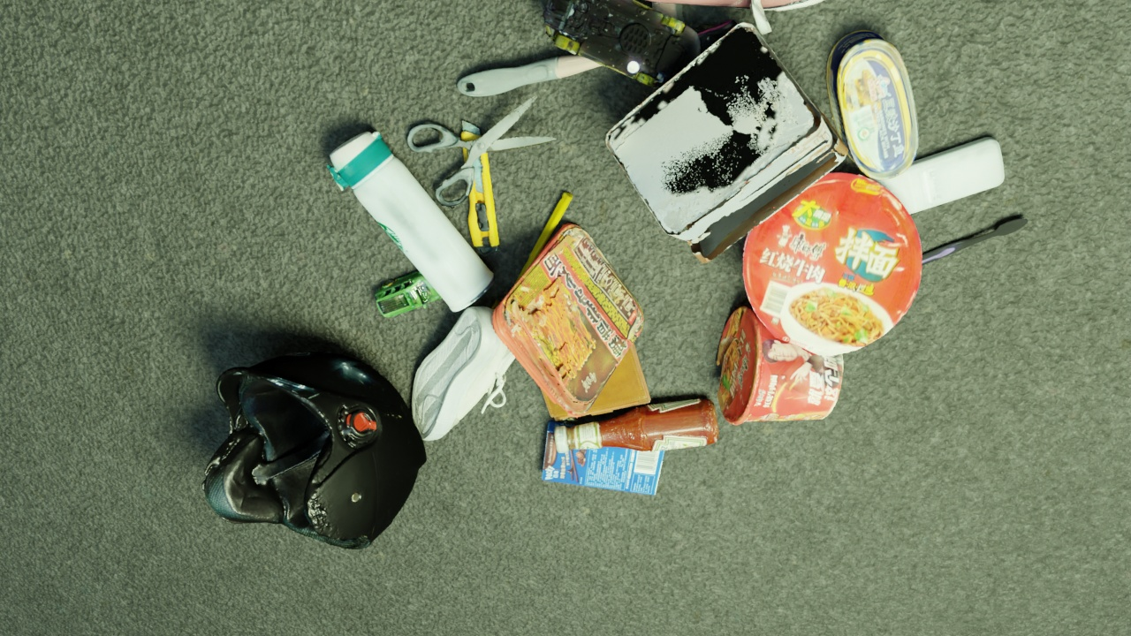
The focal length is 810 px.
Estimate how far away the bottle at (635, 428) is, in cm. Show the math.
Opposite edges: (554, 440), (717, 420)
True size across the view: about 20.8 cm
Size in pixels = sqrt((717 - 554)^2 + (440 - 420)^2) = 164 px
Distance from the camera = focal length * true size / size in pixels = 810 * 20.8 / 164 = 102.7 cm
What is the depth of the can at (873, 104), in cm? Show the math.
Opposite edges: (857, 31), (889, 178)
True size across the view: about 15.3 cm
Size in pixels = sqrt((889 - 857)^2 + (178 - 31)^2) = 150 px
Distance from the camera = focal length * true size / size in pixels = 810 * 15.3 / 150 = 82.6 cm
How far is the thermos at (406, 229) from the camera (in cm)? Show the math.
Opposite edges: (345, 143), (475, 302)
True size across the view: about 23.4 cm
Size in pixels = sqrt((475 - 345)^2 + (302 - 143)^2) = 205 px
Distance from the camera = focal length * true size / size in pixels = 810 * 23.4 / 205 = 92.5 cm
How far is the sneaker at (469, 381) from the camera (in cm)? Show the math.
Opposite edges: (411, 410), (513, 356)
True size across the view: about 14.5 cm
Size in pixels = sqrt((513 - 411)^2 + (410 - 356)^2) = 115 px
Distance from the camera = focal length * true size / size in pixels = 810 * 14.5 / 115 = 102.1 cm
